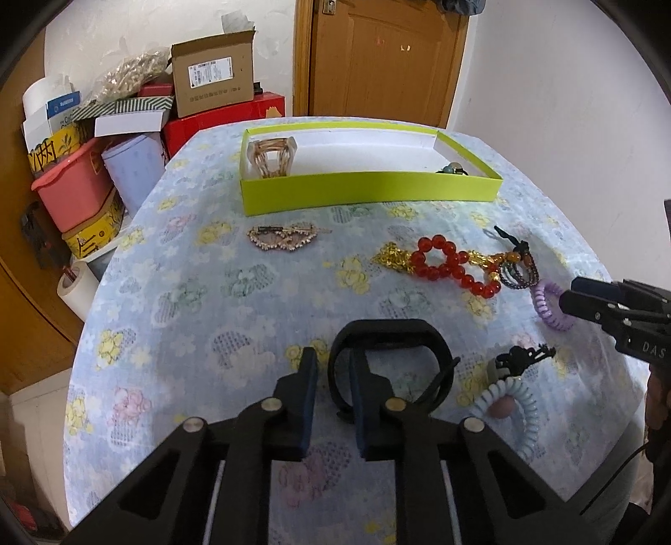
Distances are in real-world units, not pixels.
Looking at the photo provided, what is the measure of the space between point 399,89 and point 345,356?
126.1cm

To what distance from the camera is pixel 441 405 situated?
0.12 m

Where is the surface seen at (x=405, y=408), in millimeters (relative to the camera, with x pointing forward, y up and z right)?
(74, -39, 24)

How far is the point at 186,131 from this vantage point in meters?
0.57

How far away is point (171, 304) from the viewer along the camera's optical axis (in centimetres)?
14.2

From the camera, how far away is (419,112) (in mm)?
1050

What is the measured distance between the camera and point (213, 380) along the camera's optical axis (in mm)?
117

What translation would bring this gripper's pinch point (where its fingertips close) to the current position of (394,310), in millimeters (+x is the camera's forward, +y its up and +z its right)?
(21, 21, 38)

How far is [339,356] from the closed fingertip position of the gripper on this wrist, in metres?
0.004

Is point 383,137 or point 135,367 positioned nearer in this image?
point 135,367

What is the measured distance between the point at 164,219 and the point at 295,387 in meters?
0.21

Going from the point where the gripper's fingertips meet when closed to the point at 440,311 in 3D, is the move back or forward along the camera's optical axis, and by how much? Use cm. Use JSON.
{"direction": "forward", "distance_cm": 2.2}

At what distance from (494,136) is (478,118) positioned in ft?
0.49

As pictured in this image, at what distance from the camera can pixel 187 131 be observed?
1.882 feet

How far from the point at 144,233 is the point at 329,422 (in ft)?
0.71

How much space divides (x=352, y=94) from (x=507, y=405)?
3.748 feet

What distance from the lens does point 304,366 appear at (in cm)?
10.2

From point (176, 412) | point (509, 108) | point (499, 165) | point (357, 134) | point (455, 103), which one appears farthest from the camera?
point (455, 103)

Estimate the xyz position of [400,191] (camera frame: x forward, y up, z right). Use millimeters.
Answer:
(217, 87, 62)

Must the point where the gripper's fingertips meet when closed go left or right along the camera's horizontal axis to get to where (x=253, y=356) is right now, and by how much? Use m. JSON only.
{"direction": "left", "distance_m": 0.041}

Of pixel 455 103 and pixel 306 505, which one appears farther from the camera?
pixel 455 103

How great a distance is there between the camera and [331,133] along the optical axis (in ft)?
0.96

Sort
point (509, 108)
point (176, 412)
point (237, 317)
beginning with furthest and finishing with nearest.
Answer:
point (509, 108), point (237, 317), point (176, 412)

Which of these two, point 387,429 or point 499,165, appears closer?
point 387,429

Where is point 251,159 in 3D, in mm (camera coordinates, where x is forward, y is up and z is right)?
(177, 100, -63)

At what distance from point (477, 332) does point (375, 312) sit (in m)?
0.07

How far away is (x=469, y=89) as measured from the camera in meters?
0.97
